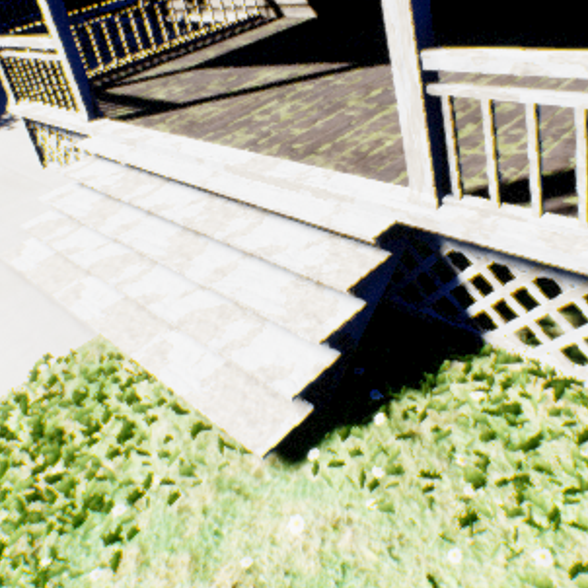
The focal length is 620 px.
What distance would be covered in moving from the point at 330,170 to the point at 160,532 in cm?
263

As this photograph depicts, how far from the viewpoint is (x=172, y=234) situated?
5.49m

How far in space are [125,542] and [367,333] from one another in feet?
6.62

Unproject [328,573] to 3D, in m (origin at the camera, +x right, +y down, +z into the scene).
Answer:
(0.17, 1.33, 3.41)

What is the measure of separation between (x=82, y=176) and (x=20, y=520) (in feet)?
12.2

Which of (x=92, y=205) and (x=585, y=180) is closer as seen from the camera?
(x=585, y=180)

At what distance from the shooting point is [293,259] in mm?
4342

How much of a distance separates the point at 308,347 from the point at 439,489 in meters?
1.13

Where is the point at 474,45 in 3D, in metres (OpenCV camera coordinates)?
(2.13, -2.93, 6.93)

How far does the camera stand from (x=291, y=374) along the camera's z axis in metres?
4.04

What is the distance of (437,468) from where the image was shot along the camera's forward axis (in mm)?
3745

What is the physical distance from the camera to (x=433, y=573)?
10.8ft

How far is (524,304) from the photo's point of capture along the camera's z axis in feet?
15.1

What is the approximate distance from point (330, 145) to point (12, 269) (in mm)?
3874

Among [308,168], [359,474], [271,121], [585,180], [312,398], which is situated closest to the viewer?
[585,180]

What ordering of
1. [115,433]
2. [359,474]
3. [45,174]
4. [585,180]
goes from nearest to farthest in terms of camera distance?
1. [585,180]
2. [359,474]
3. [115,433]
4. [45,174]

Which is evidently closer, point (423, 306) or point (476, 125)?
point (423, 306)

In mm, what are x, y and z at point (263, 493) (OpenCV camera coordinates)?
(-173, 1097, 3869)

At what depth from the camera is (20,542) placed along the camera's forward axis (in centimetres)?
398

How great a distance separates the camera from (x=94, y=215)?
20.3 ft

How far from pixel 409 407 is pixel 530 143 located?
5.81 feet

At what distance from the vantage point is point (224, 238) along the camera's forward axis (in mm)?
4802

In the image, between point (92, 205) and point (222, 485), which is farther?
point (92, 205)
